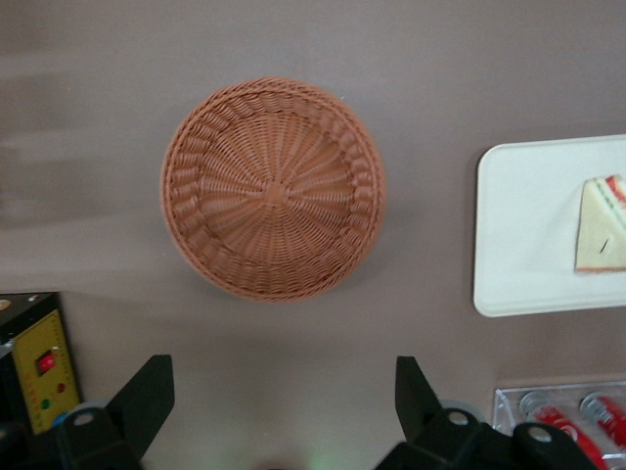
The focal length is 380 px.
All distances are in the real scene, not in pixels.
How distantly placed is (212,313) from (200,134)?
10.78 inches

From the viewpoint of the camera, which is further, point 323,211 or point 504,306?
point 504,306

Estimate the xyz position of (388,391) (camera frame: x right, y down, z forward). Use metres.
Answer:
(0.124, 0.255, 0.640)

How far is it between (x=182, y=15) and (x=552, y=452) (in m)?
0.570

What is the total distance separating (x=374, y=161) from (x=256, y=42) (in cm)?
22.0

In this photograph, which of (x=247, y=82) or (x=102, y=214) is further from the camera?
(x=102, y=214)

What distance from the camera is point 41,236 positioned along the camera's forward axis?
556 millimetres

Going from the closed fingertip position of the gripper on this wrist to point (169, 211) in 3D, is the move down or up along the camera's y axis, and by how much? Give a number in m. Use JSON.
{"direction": "up", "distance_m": 0.091}

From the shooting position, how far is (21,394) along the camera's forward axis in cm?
49.3

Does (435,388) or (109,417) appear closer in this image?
(109,417)

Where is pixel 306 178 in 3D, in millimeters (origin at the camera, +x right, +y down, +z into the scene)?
(-13, -86, 529)

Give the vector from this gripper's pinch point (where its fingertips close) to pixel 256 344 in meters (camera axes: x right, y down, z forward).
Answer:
(-0.083, 0.115, 0.447)

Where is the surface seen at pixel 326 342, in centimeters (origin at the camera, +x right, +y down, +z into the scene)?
(1.7, 16.5, 61.3)

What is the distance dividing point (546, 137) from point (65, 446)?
24.52 inches

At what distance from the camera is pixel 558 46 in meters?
0.507

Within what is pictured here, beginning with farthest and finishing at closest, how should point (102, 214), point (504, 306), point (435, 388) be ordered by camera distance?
1. point (435, 388)
2. point (504, 306)
3. point (102, 214)

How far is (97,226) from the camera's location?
1.819 ft

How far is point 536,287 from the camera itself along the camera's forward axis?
0.595 m

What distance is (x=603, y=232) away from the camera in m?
0.574

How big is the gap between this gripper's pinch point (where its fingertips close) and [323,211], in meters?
0.391

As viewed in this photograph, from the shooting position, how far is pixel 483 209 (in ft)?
1.830

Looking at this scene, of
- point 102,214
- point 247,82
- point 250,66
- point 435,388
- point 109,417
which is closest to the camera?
point 109,417

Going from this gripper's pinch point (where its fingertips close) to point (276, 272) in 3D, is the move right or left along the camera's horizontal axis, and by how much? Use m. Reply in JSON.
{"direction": "left", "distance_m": 0.045}

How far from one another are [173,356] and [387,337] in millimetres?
349

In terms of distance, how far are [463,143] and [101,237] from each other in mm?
544

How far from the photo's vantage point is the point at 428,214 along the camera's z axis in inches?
22.13

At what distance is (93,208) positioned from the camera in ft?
1.795
